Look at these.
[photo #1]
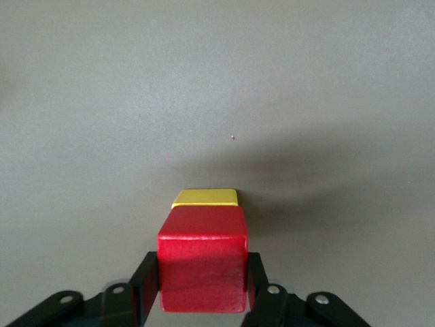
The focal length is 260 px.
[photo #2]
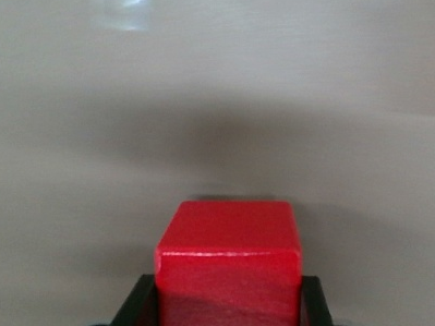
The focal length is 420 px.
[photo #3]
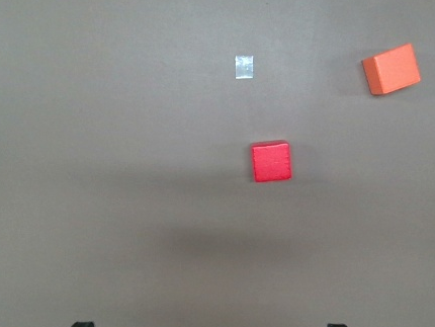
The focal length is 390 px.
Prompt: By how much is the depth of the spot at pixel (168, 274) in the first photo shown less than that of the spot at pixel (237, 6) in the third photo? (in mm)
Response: 376

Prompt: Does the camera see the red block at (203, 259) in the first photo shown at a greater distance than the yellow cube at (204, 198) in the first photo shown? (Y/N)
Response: N

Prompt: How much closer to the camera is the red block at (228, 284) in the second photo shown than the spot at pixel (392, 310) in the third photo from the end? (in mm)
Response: 96

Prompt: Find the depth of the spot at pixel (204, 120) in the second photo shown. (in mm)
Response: 198

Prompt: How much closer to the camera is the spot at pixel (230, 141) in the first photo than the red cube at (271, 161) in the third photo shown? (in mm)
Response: 294

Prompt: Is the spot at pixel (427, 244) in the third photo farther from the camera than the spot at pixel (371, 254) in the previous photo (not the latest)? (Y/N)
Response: Y

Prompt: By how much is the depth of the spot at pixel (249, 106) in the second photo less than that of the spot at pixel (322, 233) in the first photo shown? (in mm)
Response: 38

